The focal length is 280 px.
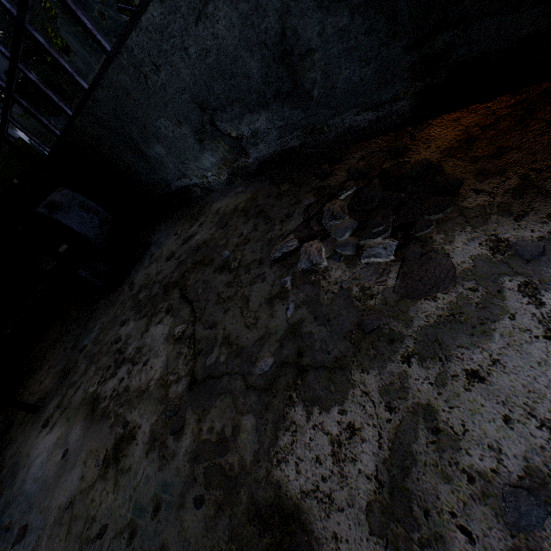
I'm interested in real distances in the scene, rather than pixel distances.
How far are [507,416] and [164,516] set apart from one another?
7.91ft

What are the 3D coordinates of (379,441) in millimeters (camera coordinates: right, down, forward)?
(605, 967, 1607)

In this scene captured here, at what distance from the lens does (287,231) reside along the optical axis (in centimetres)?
348

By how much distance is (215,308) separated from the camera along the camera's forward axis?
11.0 ft

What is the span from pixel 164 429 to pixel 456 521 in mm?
2375

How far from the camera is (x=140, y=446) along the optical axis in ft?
8.80

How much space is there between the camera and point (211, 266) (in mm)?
4082

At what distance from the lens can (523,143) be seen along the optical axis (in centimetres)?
228

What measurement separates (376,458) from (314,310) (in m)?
1.18

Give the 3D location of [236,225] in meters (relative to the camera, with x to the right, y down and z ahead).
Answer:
(-0.63, -0.81, 4.45)

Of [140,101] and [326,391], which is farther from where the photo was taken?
[140,101]

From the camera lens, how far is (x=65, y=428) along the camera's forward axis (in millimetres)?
3686

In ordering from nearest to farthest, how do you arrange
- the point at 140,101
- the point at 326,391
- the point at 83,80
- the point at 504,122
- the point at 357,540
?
the point at 357,540
the point at 326,391
the point at 504,122
the point at 140,101
the point at 83,80

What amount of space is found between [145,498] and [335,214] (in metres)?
3.12

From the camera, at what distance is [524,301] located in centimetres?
161

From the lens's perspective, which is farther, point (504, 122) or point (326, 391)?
point (504, 122)

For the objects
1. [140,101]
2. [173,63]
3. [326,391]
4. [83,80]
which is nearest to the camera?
[326,391]

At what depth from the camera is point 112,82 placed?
470cm

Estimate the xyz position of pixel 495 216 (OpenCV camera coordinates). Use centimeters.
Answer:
(162, -43, 203)

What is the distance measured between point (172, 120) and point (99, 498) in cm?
533

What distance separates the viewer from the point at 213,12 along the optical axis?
3186 mm

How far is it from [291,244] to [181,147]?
12.1 ft

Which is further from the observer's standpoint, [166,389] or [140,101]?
[140,101]
